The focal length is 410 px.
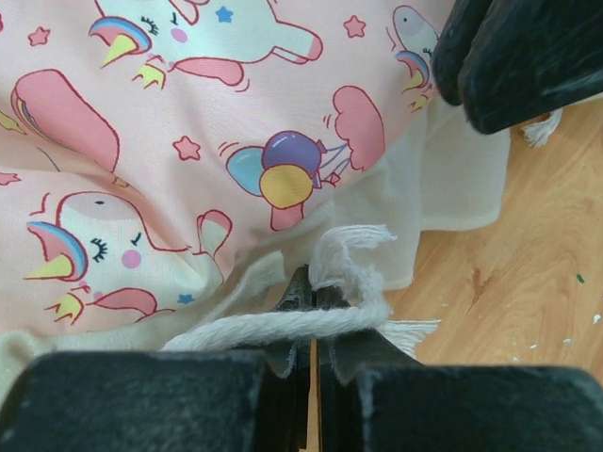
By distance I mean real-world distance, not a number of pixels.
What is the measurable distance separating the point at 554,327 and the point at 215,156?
221 mm

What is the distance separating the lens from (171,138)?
9.6 cm

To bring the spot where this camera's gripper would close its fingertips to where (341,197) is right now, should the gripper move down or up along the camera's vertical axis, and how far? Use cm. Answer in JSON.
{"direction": "up", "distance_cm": 2.8}

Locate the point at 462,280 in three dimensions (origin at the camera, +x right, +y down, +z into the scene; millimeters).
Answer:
(96, 32, 237)

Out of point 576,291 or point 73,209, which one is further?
point 576,291

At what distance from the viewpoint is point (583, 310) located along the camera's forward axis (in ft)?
0.755

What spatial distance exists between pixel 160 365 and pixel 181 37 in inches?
3.75

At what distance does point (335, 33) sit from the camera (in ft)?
0.376

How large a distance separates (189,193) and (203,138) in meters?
0.013

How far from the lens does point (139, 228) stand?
97 mm

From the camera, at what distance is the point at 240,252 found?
0.359 feet

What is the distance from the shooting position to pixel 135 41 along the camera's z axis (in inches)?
3.94

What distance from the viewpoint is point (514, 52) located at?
0.209 feet

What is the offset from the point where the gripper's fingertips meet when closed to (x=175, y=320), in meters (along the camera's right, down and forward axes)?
(-0.038, 0.006, -0.043)

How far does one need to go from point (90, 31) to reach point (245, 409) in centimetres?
10.4

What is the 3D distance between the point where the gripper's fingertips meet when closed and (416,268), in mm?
110

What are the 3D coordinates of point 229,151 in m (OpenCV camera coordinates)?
(-0.017, -0.018, 0.100)

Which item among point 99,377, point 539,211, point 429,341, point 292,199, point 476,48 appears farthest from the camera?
point 539,211

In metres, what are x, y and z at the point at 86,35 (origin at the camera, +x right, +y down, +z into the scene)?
(-0.053, -0.047, 0.102)

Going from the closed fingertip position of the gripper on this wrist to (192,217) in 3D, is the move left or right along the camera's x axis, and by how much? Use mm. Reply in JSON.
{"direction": "left", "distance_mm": 31}

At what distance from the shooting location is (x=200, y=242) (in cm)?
10.0

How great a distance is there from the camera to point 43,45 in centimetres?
10.5

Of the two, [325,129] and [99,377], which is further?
[325,129]

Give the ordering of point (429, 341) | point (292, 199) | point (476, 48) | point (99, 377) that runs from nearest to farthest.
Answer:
point (99, 377)
point (476, 48)
point (292, 199)
point (429, 341)

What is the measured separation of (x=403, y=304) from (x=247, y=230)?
14.8 centimetres

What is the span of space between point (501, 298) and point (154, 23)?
0.222 m
